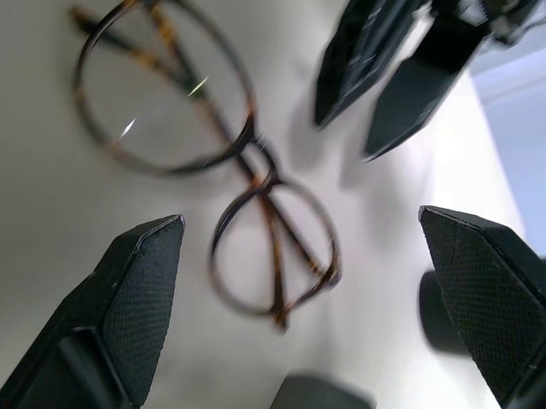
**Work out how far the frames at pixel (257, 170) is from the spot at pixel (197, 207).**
35 millimetres

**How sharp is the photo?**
The photo is rather blurry, with much of the scene out of focus.

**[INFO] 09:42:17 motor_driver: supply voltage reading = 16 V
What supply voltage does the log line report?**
The log line reports a supply voltage of 16 V.

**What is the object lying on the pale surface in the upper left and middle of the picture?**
A pair of round glasses

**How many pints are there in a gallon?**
There are 8 pints in a gallon.

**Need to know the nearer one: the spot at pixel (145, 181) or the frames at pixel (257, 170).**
the spot at pixel (145, 181)

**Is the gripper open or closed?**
The gripper is open, with a wide gap between its fingers.

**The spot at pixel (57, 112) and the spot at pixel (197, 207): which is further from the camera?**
the spot at pixel (197, 207)

